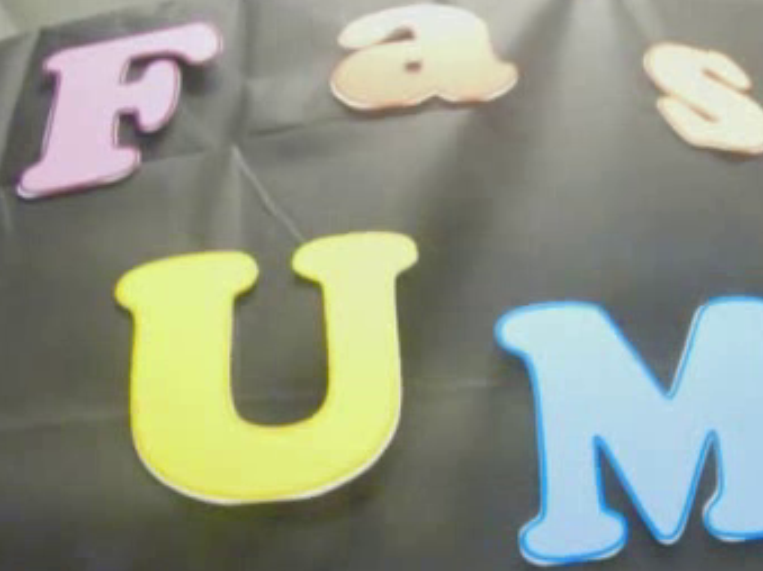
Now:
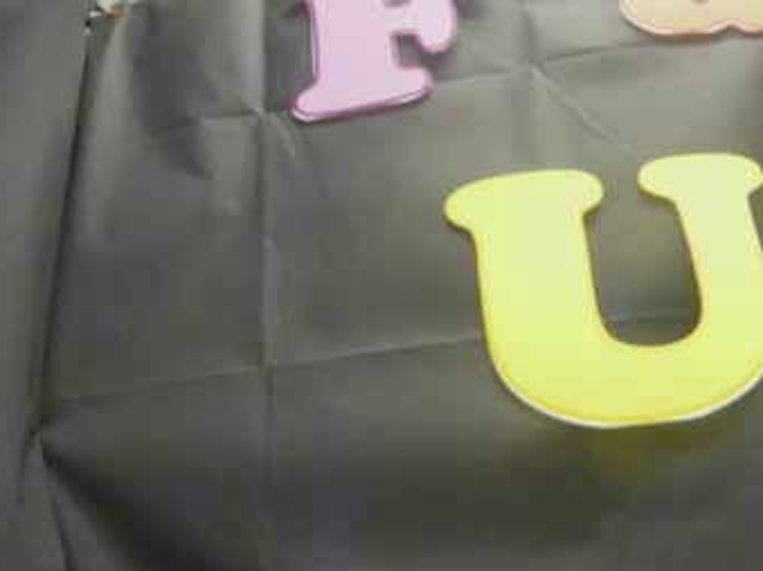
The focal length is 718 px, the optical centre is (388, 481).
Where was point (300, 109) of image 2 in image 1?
[22, 186]
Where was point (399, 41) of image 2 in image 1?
[122, 119]
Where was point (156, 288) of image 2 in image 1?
out of view
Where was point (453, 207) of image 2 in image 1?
[122, 289]
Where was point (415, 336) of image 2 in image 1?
[77, 410]
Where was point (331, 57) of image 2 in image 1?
[60, 134]
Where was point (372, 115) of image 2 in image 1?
[80, 194]
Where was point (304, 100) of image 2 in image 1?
[27, 177]
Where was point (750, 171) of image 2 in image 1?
[405, 250]
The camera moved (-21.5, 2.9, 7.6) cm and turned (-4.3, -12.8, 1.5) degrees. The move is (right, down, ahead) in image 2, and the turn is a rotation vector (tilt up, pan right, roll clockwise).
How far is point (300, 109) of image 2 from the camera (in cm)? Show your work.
Same point in image 1: (22, 186)
Lens distortion: too large to triangulate
Depth ≈ 84.6 cm
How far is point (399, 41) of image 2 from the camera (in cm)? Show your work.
Same point in image 1: (122, 119)
Lens distortion: too large to triangulate
Depth ≈ 84.4 cm
